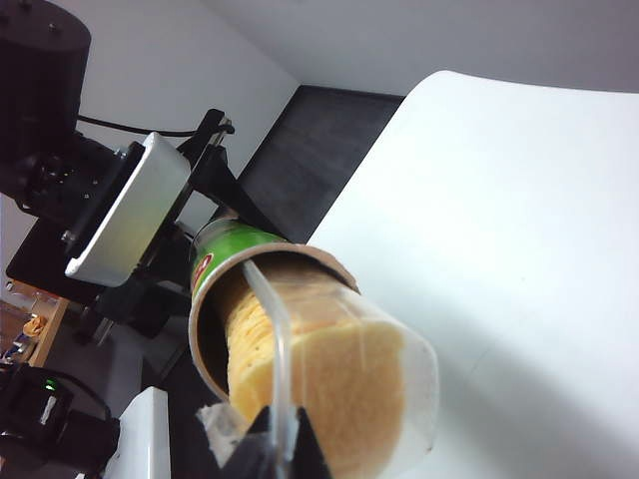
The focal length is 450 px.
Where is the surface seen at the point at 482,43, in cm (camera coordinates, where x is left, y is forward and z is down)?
(-40.1, 116.2, -49.6)

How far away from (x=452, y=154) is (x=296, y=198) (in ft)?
7.049

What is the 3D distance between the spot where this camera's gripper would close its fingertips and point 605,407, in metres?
0.220

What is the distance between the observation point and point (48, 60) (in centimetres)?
23.5

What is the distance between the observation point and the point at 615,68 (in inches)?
36.03

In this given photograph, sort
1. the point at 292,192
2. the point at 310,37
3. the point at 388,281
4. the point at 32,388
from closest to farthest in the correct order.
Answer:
the point at 388,281
the point at 32,388
the point at 310,37
the point at 292,192

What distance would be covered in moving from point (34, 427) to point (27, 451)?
27mm

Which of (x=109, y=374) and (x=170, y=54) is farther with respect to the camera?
(x=170, y=54)

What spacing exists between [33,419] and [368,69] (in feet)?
6.190

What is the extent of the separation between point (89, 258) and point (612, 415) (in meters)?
0.269

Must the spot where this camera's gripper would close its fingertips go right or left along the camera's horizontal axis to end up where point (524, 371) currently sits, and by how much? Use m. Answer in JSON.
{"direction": "right", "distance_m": 0.134}

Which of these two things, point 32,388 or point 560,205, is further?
point 32,388

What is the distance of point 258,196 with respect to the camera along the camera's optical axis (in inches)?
122.94

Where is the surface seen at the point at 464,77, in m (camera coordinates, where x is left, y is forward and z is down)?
(-0.157, 0.514, -0.181)

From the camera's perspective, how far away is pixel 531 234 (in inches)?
13.17

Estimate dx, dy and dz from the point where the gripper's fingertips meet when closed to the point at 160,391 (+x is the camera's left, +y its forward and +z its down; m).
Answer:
(0.200, 0.481, 0.157)

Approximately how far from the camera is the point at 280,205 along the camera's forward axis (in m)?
2.720

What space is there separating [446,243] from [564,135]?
0.125m

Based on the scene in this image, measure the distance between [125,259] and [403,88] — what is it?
6.244ft

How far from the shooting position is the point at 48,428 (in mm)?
491

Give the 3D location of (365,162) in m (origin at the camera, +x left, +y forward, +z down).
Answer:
(-0.054, 0.600, -0.100)

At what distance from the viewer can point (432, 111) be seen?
0.532 meters

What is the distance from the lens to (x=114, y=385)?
2252 millimetres

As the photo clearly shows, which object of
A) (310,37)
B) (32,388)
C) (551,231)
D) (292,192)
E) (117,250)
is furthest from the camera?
(292,192)

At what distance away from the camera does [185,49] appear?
9.419 feet

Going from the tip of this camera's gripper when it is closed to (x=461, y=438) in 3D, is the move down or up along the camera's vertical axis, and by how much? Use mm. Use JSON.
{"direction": "down", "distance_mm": 93}
